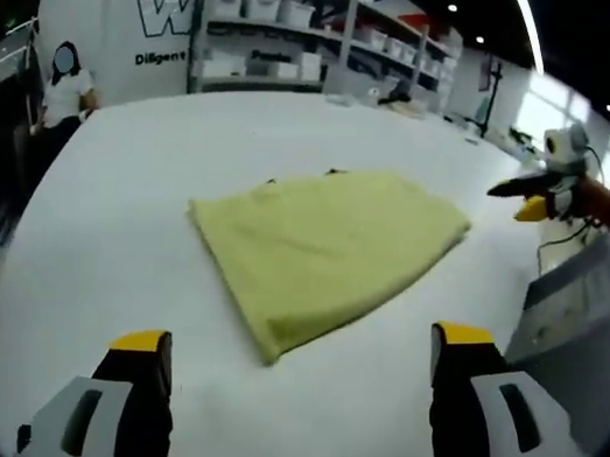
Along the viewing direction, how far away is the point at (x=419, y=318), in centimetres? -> 21.0 cm, roughly.
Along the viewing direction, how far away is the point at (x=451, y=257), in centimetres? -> 29.0 cm, roughly.
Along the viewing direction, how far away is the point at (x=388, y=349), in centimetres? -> 18.3 cm, roughly.
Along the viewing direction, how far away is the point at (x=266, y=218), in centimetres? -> 28.6 cm, roughly.
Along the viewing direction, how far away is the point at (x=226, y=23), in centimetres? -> 157.2 cm, roughly.
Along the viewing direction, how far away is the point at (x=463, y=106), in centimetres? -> 400.1 cm, roughly.
